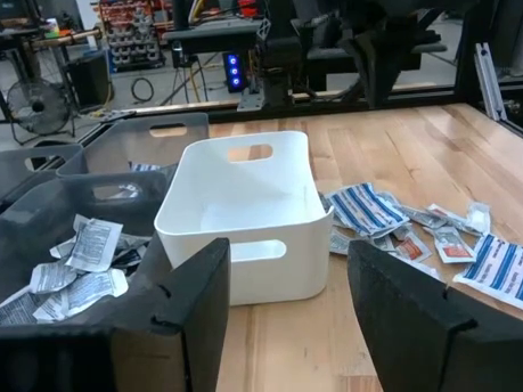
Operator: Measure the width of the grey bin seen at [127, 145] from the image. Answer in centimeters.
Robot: 6.7 centimeters
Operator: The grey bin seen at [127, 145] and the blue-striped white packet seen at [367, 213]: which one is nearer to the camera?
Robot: The blue-striped white packet
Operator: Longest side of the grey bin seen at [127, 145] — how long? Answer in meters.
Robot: 0.174 meters
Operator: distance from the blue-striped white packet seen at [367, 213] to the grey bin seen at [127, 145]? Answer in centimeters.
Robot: 36.7 centimeters
